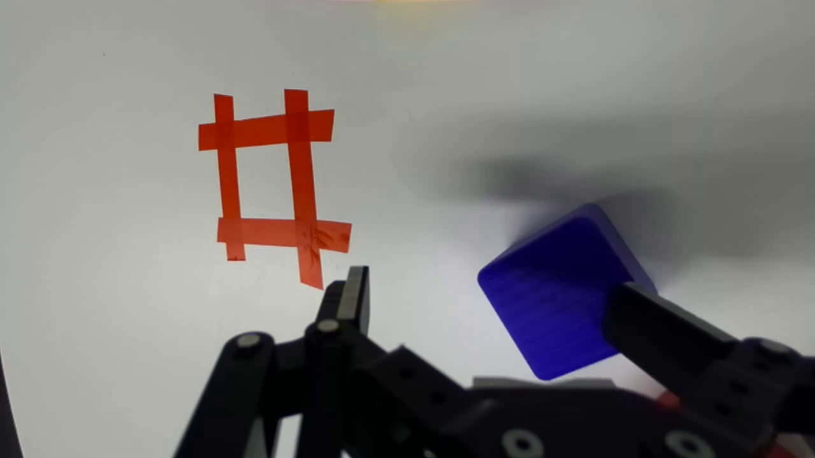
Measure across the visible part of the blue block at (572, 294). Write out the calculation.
Real size ~ 5.1 cm
Opposite edges: (535, 233), (610, 356)
Apparent size = sqrt((610 - 535)**2 + (356 - 233)**2) = 144 px
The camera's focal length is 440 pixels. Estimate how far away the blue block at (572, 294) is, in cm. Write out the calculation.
Distance = focal length * real size / apparent size = 440 * 5.1 / 144 = 15.6 cm
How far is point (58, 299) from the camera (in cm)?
45.1
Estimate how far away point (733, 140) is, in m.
0.168
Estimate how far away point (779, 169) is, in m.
0.163
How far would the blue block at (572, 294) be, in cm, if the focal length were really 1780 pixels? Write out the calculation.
Distance = focal length * real size / apparent size = 1780 * 5.1 / 144 = 63.0 cm
